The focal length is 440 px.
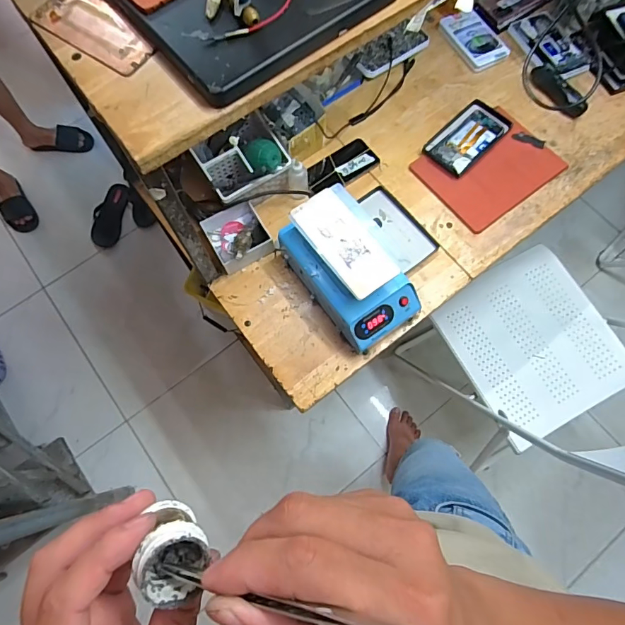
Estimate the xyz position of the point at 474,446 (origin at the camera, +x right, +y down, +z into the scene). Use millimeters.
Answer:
(491, 405, 1323)

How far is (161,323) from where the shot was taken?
1.457 meters

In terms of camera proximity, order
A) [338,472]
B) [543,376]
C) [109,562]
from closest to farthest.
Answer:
[109,562] < [543,376] < [338,472]

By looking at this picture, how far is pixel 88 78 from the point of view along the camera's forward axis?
0.456 metres

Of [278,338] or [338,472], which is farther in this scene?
[338,472]

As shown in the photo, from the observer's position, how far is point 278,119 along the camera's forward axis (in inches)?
32.94

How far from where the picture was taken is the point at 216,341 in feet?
4.703

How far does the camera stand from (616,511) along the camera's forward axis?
124.2cm

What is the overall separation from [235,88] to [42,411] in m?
1.336

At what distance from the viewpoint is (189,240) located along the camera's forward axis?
2.198 ft

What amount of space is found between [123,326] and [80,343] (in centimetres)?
14.4

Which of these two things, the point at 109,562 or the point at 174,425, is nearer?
the point at 109,562

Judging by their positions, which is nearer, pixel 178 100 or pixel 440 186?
pixel 178 100

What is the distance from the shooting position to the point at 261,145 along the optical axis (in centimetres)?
77.3

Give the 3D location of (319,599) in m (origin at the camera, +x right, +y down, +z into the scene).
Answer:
(0.002, 0.100, 0.152)

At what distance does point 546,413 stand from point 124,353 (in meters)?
1.243

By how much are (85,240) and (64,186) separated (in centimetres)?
22.8

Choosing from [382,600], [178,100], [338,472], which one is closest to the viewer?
[382,600]

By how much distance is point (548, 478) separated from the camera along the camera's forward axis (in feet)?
4.208

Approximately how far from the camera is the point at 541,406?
98.5cm

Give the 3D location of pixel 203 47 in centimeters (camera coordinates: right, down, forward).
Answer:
(-11.0, -26.6, 43.9)

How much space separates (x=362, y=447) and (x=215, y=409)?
48.3 centimetres

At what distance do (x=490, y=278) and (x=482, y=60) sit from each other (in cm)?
47.2
